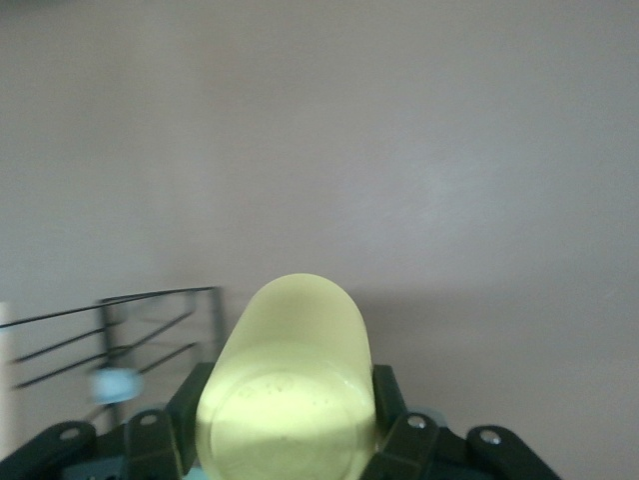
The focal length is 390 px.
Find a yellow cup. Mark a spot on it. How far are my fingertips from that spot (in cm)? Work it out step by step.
Where the fingertips would meet: at (296, 382), depth ≈ 16.4 cm
Yellow cup: at (287, 405), depth ≈ 11.6 cm
Ahead = object depth - fingertip depth = 11.6 - 16.4 = -4.8 cm
Right of the fingertips ≈ 0.0 cm
Down from the fingertips ≈ -1.0 cm
Distance = sqrt(ahead^2 + right^2 + down^2) = sqrt((-4.8)^2 + 0.0^2 + (-1.0)^2) = 4.9 cm
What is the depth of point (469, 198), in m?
0.35
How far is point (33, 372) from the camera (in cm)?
42.8
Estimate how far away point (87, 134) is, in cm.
42.1
